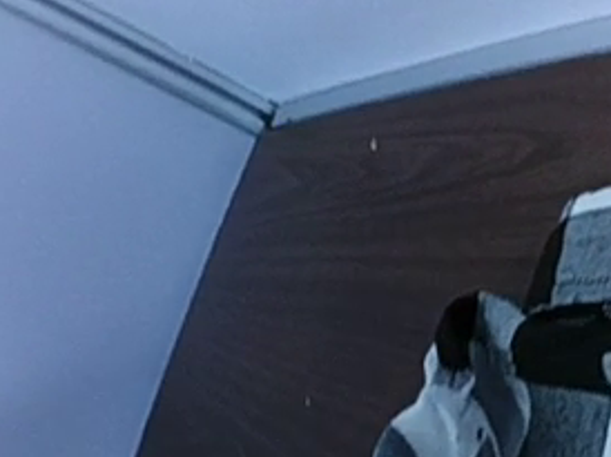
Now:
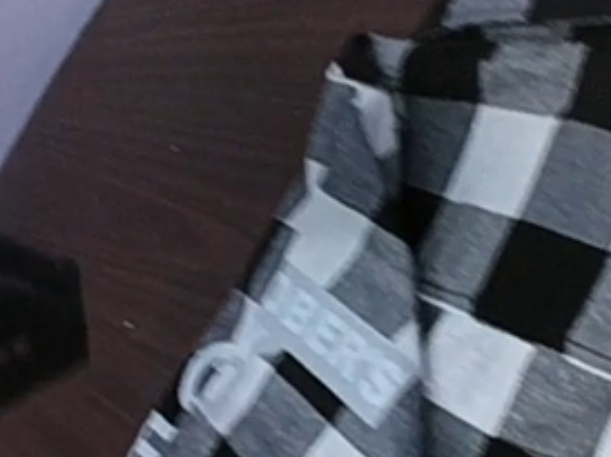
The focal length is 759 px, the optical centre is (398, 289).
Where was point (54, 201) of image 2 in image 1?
[206, 446]
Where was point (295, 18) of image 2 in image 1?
[412, 241]
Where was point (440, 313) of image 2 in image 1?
out of view
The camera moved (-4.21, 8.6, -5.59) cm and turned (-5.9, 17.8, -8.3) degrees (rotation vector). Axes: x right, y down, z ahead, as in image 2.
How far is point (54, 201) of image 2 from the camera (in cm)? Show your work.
In image 1: (206, 446)
Lens distortion: too large to triangulate
Depth by eye ~ 47.8 cm
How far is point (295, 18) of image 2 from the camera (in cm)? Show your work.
In image 1: (412, 241)
Lens distortion: too large to triangulate
Depth by eye ~ 41.5 cm
